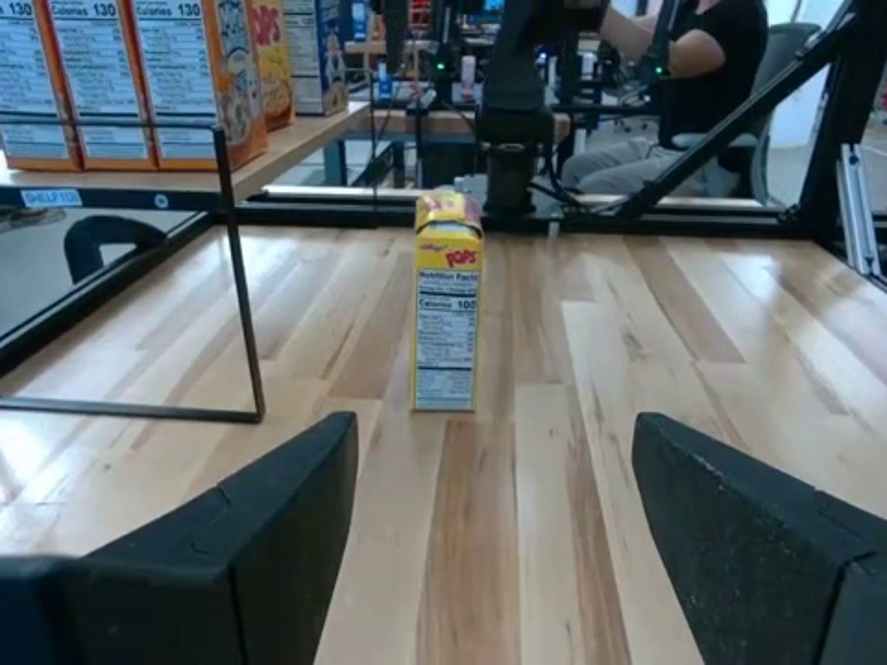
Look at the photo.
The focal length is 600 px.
(1) left or right to line up w/ the orange box at pixel <15, 54>?
Solution: left
(2) Is the thin black metal post at pixel <217, 132> left or right of the gripper, and by how much? Report lengths in inches. Count right as positive.
Solution: -5.1
(3) Tell me the up/down offset of the orange box at pixel <15, 54> relative to the end effector's line of sight in the wrist image. Report lengths in inches. Count up as positive.
Solution: 3.5
(4) how far do I still have to push forward to be even with the orange box at pixel <15, 54>
Report lengths in inches.
Solution: 9.9
